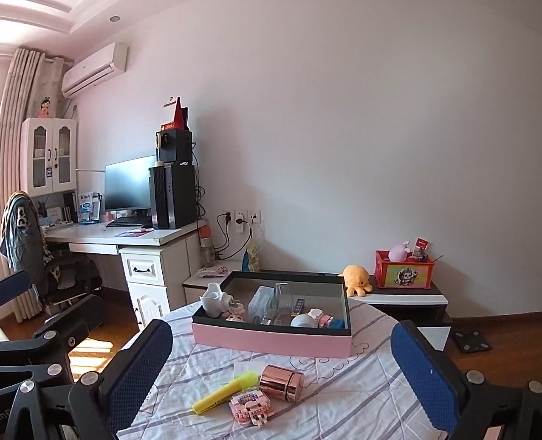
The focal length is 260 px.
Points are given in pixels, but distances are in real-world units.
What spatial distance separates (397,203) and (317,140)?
61.2cm

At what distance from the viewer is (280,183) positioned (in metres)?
1.587

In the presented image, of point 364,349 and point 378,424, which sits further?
point 364,349

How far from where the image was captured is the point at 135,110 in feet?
5.731

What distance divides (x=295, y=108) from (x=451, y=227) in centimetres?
122.7

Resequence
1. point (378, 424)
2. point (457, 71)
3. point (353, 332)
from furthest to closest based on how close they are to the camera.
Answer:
1. point (457, 71)
2. point (353, 332)
3. point (378, 424)

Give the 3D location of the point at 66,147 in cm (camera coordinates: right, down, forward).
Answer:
(-191.5, -75.2, 184.8)

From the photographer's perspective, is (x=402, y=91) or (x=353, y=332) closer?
(x=353, y=332)

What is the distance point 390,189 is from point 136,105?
193.9 cm

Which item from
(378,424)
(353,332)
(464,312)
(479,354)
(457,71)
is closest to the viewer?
(378,424)

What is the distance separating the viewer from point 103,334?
147.2cm

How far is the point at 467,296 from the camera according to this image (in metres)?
1.398

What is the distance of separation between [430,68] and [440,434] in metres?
1.862

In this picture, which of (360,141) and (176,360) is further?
(360,141)

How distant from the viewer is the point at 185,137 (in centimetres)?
149.2

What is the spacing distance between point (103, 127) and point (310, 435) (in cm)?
245.5

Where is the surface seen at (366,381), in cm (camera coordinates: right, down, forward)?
(14.2, 23.5, 31.5)

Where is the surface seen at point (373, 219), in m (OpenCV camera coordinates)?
(0.614, -0.014, 1.492)

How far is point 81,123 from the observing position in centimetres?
191.1

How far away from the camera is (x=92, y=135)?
6.184 feet

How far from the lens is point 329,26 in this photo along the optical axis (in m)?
1.369

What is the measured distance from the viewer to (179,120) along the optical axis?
1.430m

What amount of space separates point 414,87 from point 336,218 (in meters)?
1.010
